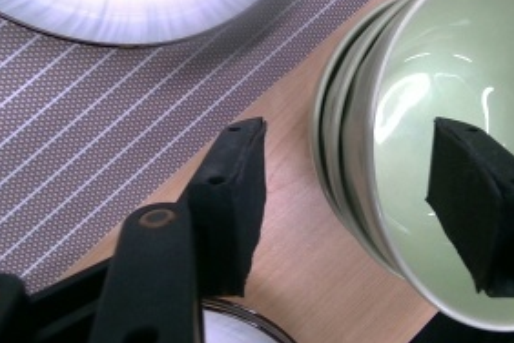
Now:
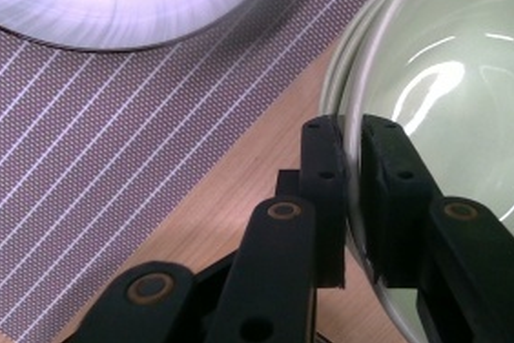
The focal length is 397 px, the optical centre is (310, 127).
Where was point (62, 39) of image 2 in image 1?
[56, 27]
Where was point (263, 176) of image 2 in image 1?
hidden
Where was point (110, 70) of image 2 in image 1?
[87, 65]
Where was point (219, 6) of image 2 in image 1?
[212, 17]
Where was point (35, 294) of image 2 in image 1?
out of view
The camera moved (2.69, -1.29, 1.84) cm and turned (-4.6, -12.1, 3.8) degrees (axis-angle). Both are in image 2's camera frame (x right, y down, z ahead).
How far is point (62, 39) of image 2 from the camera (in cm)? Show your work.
Same point in image 1: (56, 27)
Lens distortion: small
Without the rotation = (56, 27) rotated by (4.6, 12.1, -3.8) degrees = (151, 18)
Parallax in x = 151 - 62 = 89 px
Pixels from centre = 151 - 310 = -159 px
Depth = (focal length * move right - pixels from centre * move ahead) / parallax = (397 * 2.69 - (-159) * 1.84) / 89 = (1067.93 - (-292.56)) / 89 = 1360.49 / 89 = 15.3 cm
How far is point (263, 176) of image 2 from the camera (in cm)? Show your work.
Same point in image 1: hidden, so can't triangulate
Depth: about 20.0 cm
